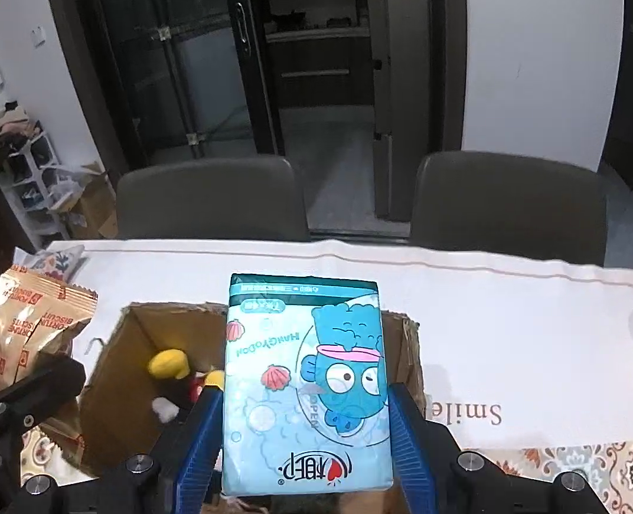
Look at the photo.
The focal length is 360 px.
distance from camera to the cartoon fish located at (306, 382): 0.102 m
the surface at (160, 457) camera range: 0.070 m
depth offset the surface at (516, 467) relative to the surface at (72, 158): -1.233 m
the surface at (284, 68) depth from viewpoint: 2.968 m
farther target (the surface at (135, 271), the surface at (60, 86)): the surface at (60, 86)
